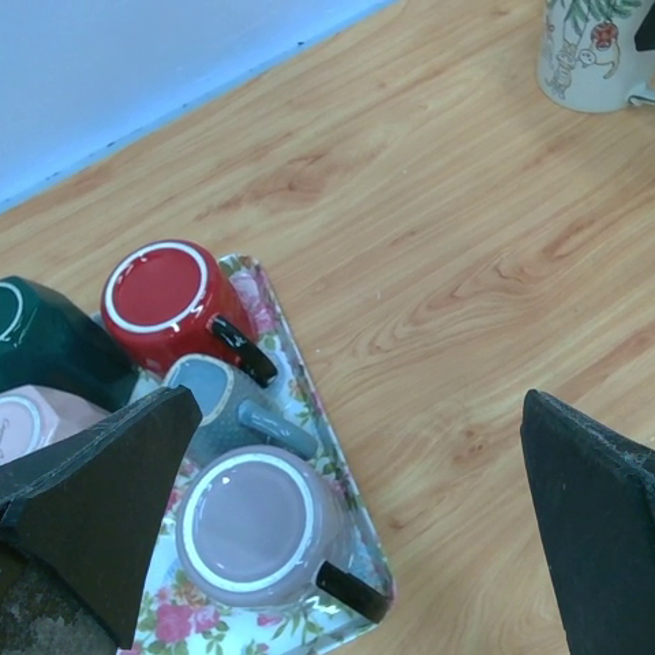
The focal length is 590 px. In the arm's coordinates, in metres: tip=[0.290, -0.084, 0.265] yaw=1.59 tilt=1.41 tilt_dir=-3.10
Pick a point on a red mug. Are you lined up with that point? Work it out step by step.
Red mug: pixel (173, 314)
Spot straight below the gripper: (422, 560)
Offset right in the image ≈ -0.141 m
Offset up in the image ≈ 0.135 m
Image right, in the arm's axes = (cos(yaw), sin(yaw)) = (cos(1.59), sin(1.59)) = (-0.019, 1.000)
Image up, in the arm's axes = (-sin(yaw), cos(yaw)) = (-1.000, -0.019)
Move = offset right × image right + offset up × image up = -0.141 × (-0.019, 1.000) + 0.135 × (-1.000, -0.019) = (-0.132, -0.144) m
New position = tip + move = (0.290, -0.084) + (-0.132, -0.144) = (0.158, -0.228) m
Distance to move = √((-0.132)² + (-0.144)²) = 0.195 m
Lined up (within 0.02 m)? 0.195 ≥ 0.02, so no
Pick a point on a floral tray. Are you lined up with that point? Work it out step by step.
Floral tray: pixel (186, 624)
Spot straight below the gripper: (422, 560)
Offset right in the image ≈ -0.149 m
Offset up in the image ≈ -0.036 m
Image right, in the arm's axes = (cos(yaw), sin(yaw)) = (cos(1.59), sin(1.59)) = (-0.019, 1.000)
Image up, in the arm's axes = (-sin(yaw), cos(yaw)) = (-1.000, -0.019)
Move = offset right × image right + offset up × image up = -0.149 × (-0.019, 1.000) + (-0.036) × (-1.000, -0.019) = (0.039, -0.148) m
New position = tip + move = (0.290, -0.084) + (0.039, -0.148) = (0.329, -0.232) m
Distance to move = √(0.039² + (-0.148)²) = 0.153 m
Lined up (within 0.02 m)? 0.153 ≥ 0.02, so no
